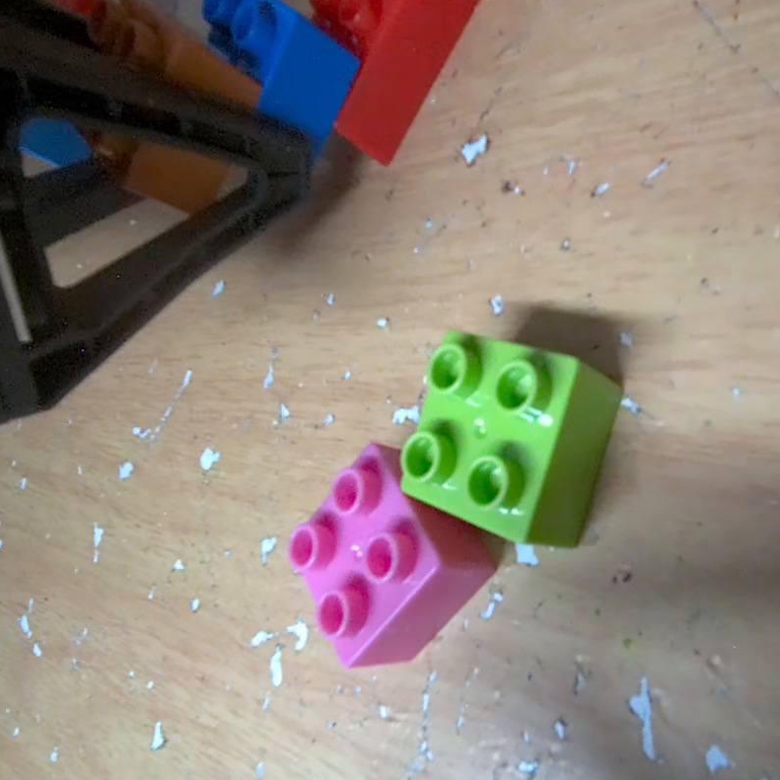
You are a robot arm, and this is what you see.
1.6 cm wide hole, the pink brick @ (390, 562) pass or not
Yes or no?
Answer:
no
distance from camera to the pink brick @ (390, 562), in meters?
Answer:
0.128 m from the camera.
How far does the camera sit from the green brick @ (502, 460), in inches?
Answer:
I'd estimate 4.4 in.
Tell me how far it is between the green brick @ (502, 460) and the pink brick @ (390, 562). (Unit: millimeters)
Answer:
About 32 mm.
